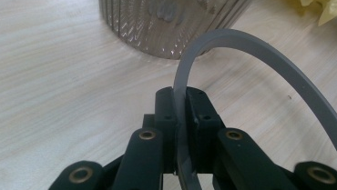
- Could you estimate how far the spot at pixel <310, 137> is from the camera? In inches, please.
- 9.7 inches
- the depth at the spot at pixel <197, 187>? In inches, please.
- 3.2 inches
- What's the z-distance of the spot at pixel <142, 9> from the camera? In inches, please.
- 6.8 inches
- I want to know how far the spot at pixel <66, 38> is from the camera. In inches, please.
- 8.2 inches
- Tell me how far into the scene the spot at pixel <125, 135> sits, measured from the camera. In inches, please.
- 7.1 inches
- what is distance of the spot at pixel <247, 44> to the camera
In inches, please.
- 7.1 inches
